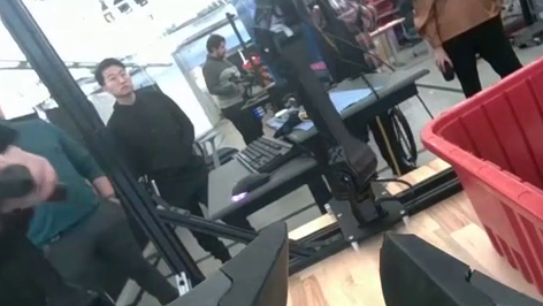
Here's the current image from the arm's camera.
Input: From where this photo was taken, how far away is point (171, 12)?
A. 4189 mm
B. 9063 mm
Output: A.
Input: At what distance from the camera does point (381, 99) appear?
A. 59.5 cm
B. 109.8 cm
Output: B.
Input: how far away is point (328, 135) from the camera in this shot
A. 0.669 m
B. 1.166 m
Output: A.
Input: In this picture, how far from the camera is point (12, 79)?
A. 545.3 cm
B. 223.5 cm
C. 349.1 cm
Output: C.
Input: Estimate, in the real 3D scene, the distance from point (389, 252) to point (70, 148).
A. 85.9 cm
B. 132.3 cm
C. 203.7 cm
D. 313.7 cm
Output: C.
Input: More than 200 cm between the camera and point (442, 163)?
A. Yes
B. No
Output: B.
